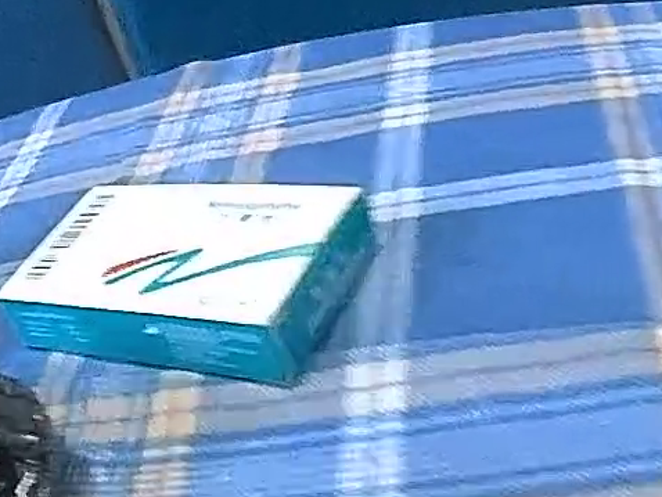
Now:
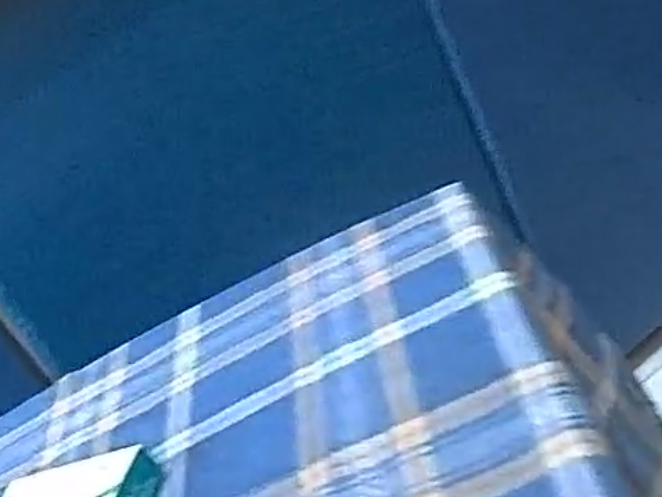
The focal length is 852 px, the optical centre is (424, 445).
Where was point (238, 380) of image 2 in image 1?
[507, 142]
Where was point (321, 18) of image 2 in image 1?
out of view
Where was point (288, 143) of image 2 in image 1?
out of view
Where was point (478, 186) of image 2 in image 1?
out of view
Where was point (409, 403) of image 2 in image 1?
out of view
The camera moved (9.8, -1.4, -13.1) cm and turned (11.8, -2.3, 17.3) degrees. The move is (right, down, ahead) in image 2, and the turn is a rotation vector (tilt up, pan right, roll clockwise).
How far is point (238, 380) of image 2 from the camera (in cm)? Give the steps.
Same point in image 1: (507, 142)
Lens distortion: too large to triangulate
Estimated depth ≈ 37.7 cm
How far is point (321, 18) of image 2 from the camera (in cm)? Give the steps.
Same point in image 1: out of view, so can't triangulate
Estimated depth ≈ 66.2 cm
